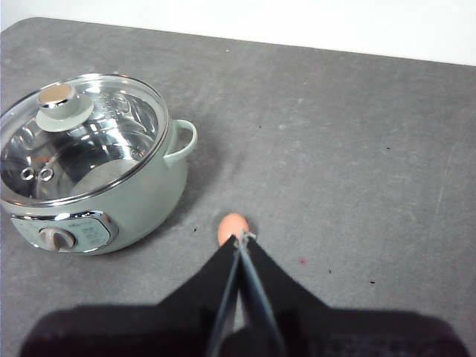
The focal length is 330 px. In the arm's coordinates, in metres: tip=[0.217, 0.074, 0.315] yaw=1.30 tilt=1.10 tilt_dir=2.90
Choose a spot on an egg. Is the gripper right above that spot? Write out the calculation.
Egg: at (233, 223)
Going straight down, the gripper lands: below the image
Error right in the image ≈ -0.023 m
Error up in the image ≈ 0.183 m
Image right, in the arm's axes = (cos(yaw), sin(yaw)) = (cos(1.30), sin(1.30)) = (0.267, 0.964)
Image up, in the arm's axes = (-sin(yaw), cos(yaw)) = (-0.964, 0.267)
Move = error right × image right + error up × image up = -0.023 × (0.267, 0.964) + 0.183 × (-0.964, 0.267) = (-0.183, 0.027) m
New position = tip + move = (0.217, 0.074) + (-0.183, 0.027) = (0.034, 0.101) m
Length of the move = √((-0.183)² + 0.027²) = 0.185 m
Lined up (within 0.02 m)? 0.185 ≥ 0.02, so no
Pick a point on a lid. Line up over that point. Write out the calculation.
Lid: at (79, 134)
Going straight down, the gripper lands: below the image
Error right in the image ≈ -0.252 m
Error up in the image ≈ 0.310 m
Image right, in the arm's axes = (cos(yaw), sin(yaw)) = (cos(1.30), sin(1.30)) = (0.267, 0.964)
Image up, in the arm's axes = (-sin(yaw), cos(yaw)) = (-0.964, 0.267)
Move = error right × image right + error up × image up = -0.252 × (0.267, 0.964) + 0.310 × (-0.964, 0.267) = (-0.366, -0.160) m
New position = tip + move = (0.217, 0.074) + (-0.366, -0.160) = (-0.149, -0.086) m
Length of the move = √((-0.366)² + (-0.160)²) = 0.399 m
Lined up already (within 0.02 m)? 0.399 ≥ 0.02, so no
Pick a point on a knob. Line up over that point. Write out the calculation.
Knob: at (56, 238)
Going straight down, the gripper lands: below the image
Error right in the image ≈ -0.222 m
Error up in the image ≈ 0.135 m
Image right, in the arm's axes = (cos(yaw), sin(yaw)) = (cos(1.30), sin(1.30)) = (0.267, 0.964)
Image up, in the arm's axes = (-sin(yaw), cos(yaw)) = (-0.964, 0.267)
Move = error right × image right + error up × image up = -0.222 × (0.267, 0.964) + 0.135 × (-0.964, 0.267) = (-0.189, -0.178) m
New position = tip + move = (0.217, 0.074) + (-0.189, -0.178) = (0.028, -0.104) m
Length of the move = √((-0.189)² + (-0.178)²) = 0.260 m
Lined up already (within 0.02 m)? 0.260 ≥ 0.02, so no
